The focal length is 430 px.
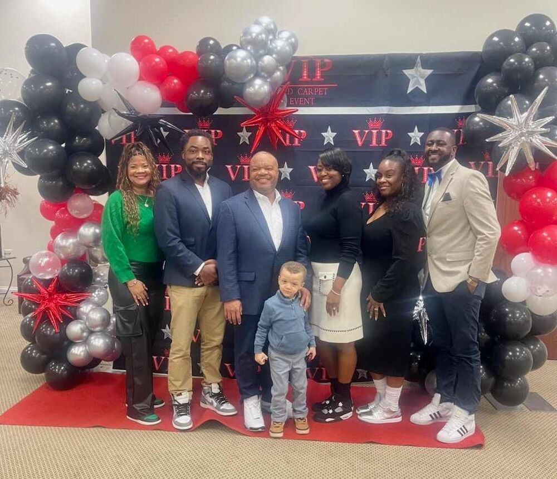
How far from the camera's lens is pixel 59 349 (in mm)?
2826

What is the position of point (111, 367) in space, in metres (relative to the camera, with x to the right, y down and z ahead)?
(-1.26, 0.96, 3.22)

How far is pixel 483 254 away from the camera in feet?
7.04

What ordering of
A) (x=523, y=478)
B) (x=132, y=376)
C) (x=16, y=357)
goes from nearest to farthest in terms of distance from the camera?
(x=523, y=478)
(x=132, y=376)
(x=16, y=357)

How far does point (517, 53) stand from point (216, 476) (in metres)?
2.74

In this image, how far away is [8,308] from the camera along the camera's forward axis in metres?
4.79

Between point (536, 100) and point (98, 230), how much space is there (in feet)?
8.68

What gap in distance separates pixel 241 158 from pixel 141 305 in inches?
47.6

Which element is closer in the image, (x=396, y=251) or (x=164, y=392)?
(x=396, y=251)

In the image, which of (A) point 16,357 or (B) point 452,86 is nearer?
(B) point 452,86

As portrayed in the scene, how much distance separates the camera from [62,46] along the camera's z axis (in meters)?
2.57

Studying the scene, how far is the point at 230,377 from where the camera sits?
311 centimetres

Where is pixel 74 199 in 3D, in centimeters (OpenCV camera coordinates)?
(-131, -25, 274)

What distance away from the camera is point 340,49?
10.6ft

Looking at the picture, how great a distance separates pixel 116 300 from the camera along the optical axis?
2.34 metres

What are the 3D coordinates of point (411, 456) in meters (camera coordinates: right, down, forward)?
(0.68, 1.11, 2.19)

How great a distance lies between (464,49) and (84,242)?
297 cm

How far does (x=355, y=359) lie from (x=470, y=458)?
0.74 m

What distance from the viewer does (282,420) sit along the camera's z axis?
2307 millimetres

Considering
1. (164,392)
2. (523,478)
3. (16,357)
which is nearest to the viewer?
(523,478)

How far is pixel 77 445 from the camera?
2248 millimetres

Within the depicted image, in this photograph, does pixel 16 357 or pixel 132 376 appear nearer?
pixel 132 376

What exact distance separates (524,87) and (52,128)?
2.76m
